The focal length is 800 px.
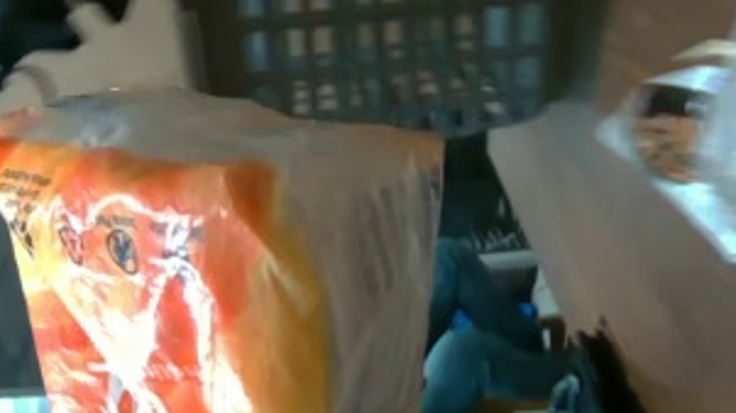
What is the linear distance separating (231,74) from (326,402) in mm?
458

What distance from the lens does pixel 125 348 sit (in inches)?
3.63

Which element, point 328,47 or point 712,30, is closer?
point 712,30

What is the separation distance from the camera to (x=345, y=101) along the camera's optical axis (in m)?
0.55

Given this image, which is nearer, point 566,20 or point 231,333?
point 231,333

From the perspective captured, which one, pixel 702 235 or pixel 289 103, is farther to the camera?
pixel 289 103

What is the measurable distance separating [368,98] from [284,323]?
484 mm

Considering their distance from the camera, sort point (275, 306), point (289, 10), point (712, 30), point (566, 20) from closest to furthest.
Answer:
point (275, 306) → point (712, 30) → point (289, 10) → point (566, 20)

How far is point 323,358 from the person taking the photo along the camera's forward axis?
0.270ft

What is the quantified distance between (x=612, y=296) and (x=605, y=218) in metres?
0.06

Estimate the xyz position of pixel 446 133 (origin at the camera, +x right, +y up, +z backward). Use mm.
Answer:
(55, 52, -586)

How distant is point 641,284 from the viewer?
50.6 cm

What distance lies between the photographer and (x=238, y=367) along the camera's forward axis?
81 mm

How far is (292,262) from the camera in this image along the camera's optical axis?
81 millimetres

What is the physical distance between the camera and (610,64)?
1.790 ft

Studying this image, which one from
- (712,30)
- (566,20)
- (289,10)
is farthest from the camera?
(566,20)

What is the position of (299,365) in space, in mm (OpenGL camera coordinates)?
(-7, -17, -81)

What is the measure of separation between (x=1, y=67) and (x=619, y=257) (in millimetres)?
400

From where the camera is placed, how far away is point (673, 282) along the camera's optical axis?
462 mm

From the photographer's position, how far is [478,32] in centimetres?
55.1

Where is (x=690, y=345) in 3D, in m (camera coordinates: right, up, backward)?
(0.176, -0.077, -0.443)

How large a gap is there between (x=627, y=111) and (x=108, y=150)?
10.59 inches

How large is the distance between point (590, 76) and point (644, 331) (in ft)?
0.61
